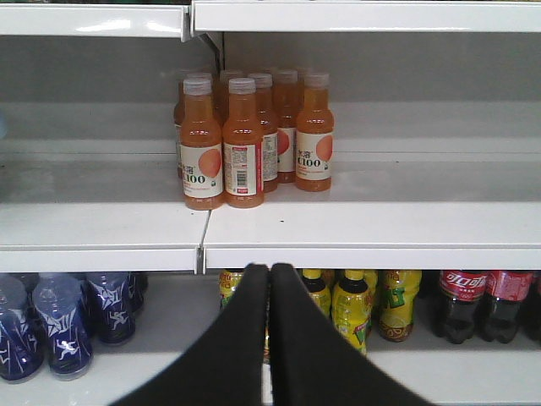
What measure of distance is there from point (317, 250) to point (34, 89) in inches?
25.42

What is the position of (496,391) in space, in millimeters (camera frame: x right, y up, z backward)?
(389, -342, -715)

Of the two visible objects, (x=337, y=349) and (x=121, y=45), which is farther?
(x=121, y=45)

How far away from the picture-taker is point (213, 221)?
635 mm

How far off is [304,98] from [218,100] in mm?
145

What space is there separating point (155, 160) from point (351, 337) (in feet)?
1.698

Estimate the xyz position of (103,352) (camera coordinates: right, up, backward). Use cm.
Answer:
(-30.7, -30.3, -79.0)

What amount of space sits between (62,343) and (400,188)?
0.639 meters

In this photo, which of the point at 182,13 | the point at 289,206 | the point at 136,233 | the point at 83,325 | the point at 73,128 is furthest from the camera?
the point at 73,128

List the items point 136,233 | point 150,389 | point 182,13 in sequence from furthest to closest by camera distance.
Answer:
point 136,233 → point 182,13 → point 150,389

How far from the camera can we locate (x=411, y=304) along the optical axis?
2.583 feet

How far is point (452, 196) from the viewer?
2.366 ft

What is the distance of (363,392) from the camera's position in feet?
0.199

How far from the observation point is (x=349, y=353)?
7.4cm

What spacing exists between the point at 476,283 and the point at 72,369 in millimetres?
723

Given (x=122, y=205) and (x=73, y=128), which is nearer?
(x=122, y=205)

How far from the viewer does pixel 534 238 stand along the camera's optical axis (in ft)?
1.938

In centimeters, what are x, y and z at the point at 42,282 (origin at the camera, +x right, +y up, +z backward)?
(-35.8, -14.8, -67.4)

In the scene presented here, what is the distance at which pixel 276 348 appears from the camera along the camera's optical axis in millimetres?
93

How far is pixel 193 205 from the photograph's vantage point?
0.667 metres

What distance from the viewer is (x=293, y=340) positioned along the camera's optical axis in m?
0.078

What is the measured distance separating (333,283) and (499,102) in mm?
502

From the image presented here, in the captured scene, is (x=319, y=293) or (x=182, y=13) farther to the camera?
(x=319, y=293)
